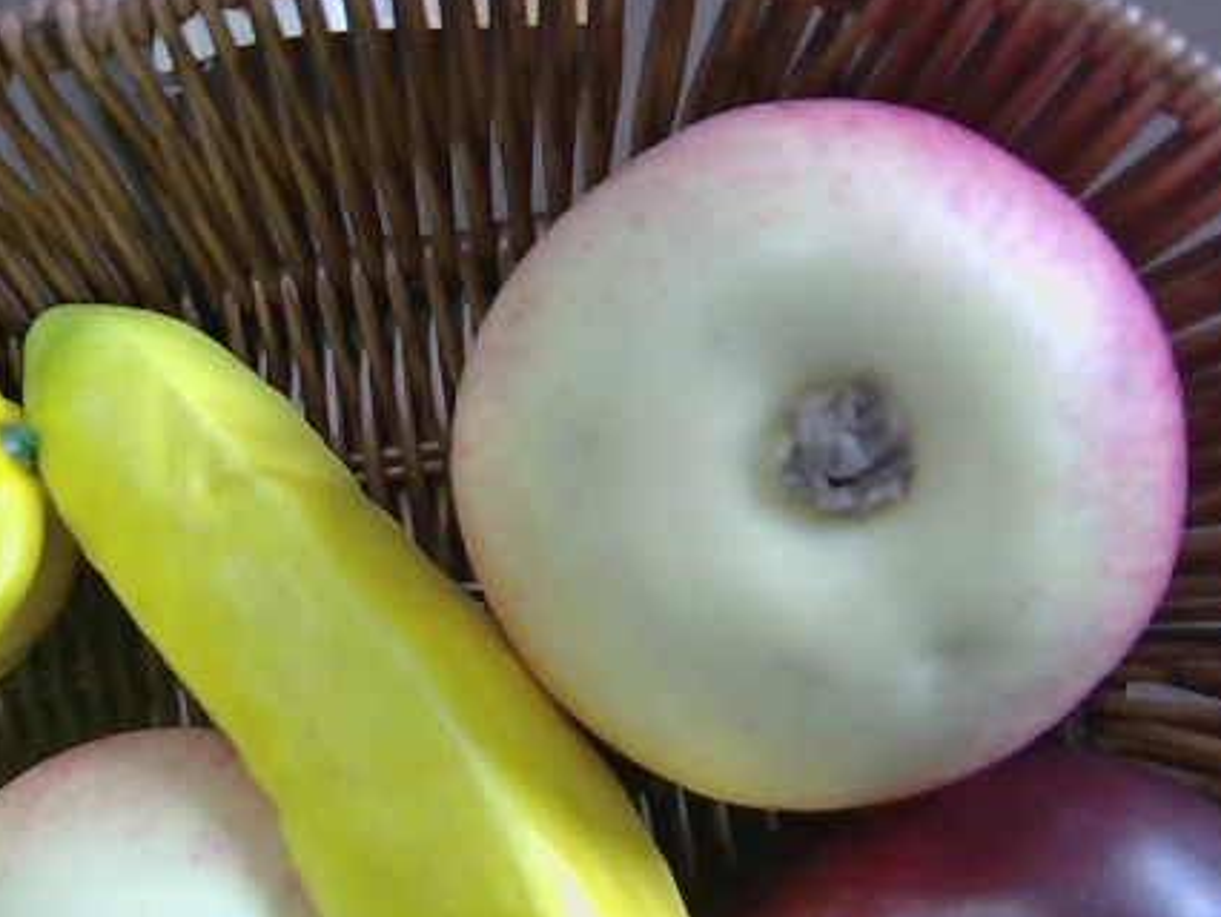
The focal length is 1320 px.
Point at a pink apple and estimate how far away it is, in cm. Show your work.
Location: (818, 437)
Opposite edges: (536, 672), (1111, 240)
Size in pixels = sqrt((1111 - 536)^2 + (672 - 240)^2) = 719 px
Physical size ≈ 7.5 cm
Distance = focal length * physical size / size in pixels = 1320 * 7.5 / 719 = 13.8 cm
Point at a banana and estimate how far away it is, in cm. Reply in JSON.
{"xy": [480, 863], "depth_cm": 14.1}
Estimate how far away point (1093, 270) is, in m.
0.131
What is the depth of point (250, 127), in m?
0.186
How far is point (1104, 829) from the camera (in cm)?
15.4
